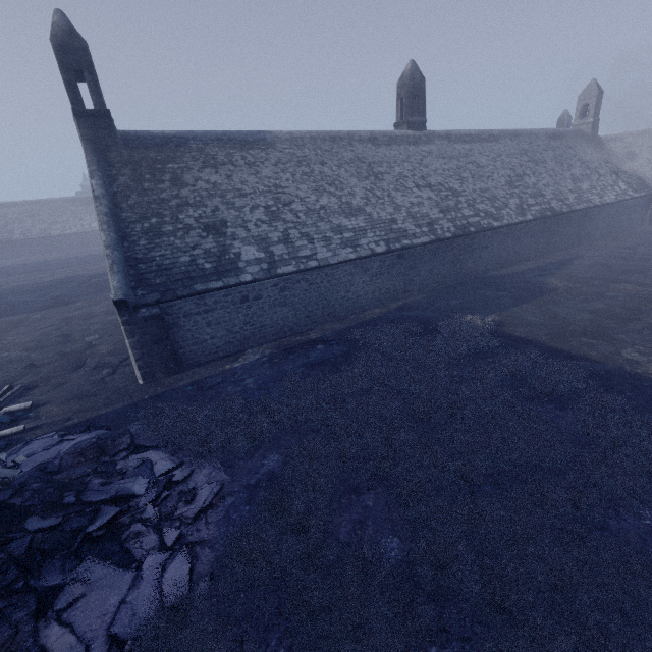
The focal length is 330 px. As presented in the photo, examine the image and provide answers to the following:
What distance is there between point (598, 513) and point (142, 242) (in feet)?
49.0

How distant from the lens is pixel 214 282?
12.4 meters

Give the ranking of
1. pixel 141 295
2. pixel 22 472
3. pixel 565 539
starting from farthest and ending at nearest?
pixel 141 295, pixel 22 472, pixel 565 539

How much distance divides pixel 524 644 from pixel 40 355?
773 inches

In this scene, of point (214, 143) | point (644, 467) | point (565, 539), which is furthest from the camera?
point (214, 143)

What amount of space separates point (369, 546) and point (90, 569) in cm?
476

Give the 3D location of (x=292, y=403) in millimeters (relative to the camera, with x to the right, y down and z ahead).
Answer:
(-924, 2174, 9094)

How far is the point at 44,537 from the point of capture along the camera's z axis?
572cm

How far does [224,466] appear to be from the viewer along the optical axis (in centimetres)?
787

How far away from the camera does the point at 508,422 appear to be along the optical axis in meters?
7.80

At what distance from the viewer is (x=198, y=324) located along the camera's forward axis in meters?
12.6

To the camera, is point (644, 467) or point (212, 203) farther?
point (212, 203)

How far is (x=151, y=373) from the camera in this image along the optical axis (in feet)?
39.0

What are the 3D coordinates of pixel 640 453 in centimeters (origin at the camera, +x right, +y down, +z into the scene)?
(648, 264, 672)

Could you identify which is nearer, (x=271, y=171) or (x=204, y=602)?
(x=204, y=602)

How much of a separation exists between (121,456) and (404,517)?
6.97 metres

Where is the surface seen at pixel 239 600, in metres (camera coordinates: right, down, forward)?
(-1.32, 4.22, 5.02)

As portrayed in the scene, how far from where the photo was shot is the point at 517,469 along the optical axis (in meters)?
6.76

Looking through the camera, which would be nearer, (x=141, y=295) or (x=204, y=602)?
(x=204, y=602)

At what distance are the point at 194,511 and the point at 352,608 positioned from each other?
142 inches

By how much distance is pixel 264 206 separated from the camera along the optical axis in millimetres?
15031

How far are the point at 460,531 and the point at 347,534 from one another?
1988mm

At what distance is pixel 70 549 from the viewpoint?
19.1 ft
